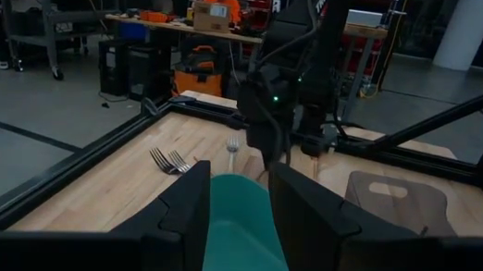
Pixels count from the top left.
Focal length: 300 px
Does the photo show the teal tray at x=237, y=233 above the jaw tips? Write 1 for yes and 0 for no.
0
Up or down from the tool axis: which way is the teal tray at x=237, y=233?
down
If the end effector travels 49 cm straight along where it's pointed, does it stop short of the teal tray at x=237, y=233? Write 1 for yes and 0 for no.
0
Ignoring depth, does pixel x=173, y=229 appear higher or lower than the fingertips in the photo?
lower
